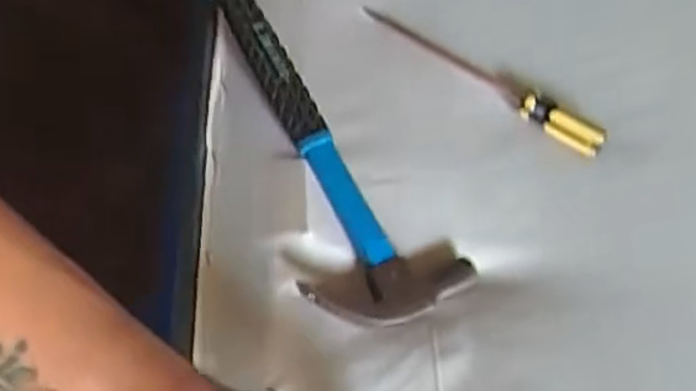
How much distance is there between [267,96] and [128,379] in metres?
0.234

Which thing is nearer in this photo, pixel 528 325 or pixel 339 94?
pixel 528 325

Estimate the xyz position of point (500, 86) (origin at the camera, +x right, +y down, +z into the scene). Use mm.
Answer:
(106, -75, 541)

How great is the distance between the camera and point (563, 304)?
48.7 cm

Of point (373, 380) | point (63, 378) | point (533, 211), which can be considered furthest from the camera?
point (533, 211)

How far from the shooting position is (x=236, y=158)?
1.682 ft

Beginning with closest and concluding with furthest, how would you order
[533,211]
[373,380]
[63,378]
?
1. [63,378]
2. [373,380]
3. [533,211]

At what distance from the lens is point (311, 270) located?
48.3cm

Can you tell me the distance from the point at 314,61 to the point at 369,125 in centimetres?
6.2

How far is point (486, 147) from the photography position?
1.726 ft

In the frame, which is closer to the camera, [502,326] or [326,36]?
[502,326]

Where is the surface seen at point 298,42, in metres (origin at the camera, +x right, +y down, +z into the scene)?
(-0.035, -0.107, 0.548)

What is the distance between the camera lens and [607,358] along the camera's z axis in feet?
1.541

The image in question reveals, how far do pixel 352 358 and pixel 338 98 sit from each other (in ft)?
0.581

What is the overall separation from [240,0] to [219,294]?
19.7cm

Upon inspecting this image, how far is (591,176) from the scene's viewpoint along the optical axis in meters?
0.521

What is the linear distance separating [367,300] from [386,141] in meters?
0.114

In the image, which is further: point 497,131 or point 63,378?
point 497,131

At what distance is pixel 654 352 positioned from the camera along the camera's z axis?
1.545 feet

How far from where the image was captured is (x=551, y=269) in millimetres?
497

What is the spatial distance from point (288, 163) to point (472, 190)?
12.2 cm

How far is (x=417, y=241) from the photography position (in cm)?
50.4

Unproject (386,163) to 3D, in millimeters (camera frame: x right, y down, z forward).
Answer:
(26, -21, 519)
